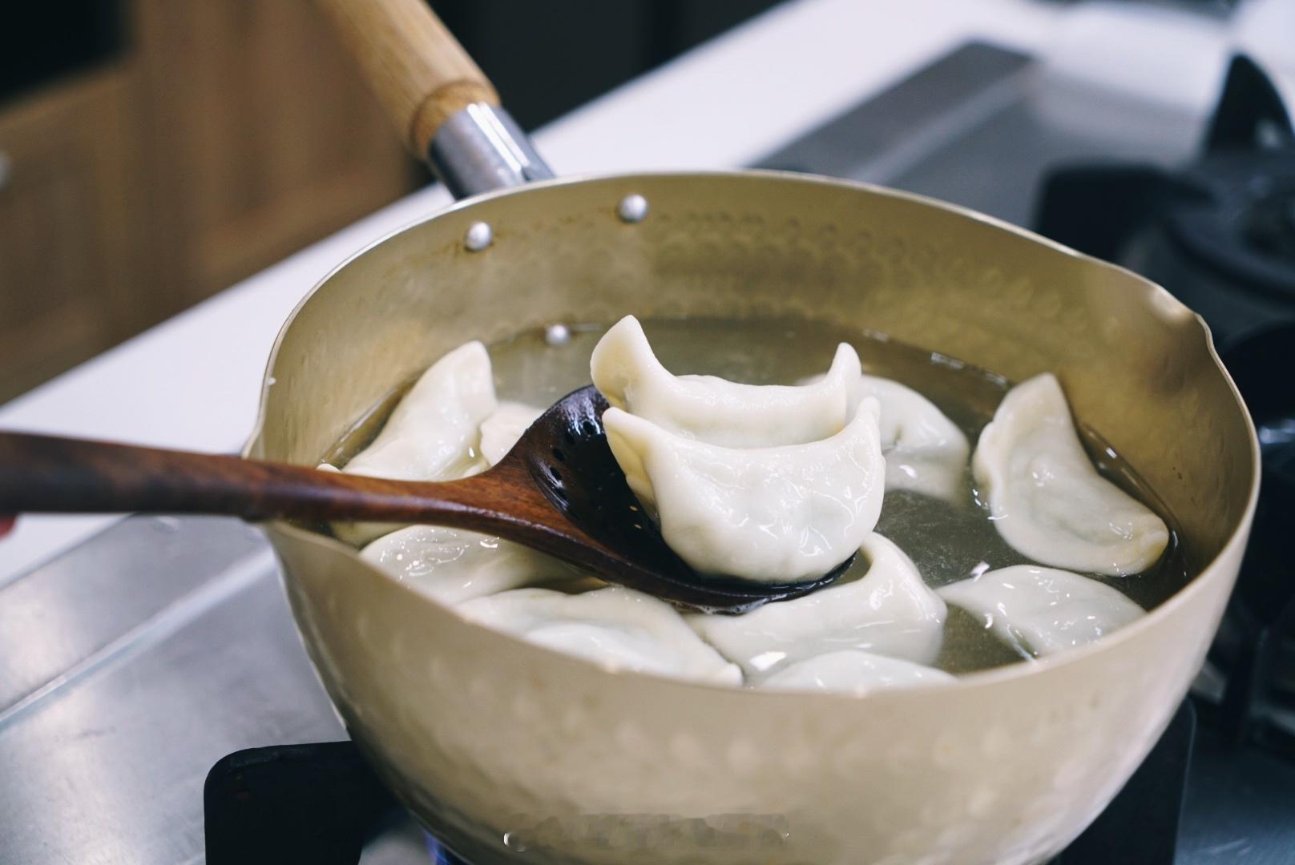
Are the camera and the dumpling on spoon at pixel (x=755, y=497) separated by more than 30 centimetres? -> Yes
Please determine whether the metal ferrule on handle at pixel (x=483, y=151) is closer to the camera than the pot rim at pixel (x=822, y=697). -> No
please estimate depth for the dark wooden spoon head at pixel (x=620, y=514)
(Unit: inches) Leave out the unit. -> 16.7
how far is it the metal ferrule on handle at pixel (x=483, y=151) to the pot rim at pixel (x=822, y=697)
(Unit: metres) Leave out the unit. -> 0.209
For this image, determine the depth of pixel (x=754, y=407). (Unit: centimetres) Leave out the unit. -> 45.4
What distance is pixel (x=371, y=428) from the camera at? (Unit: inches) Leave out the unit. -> 18.6
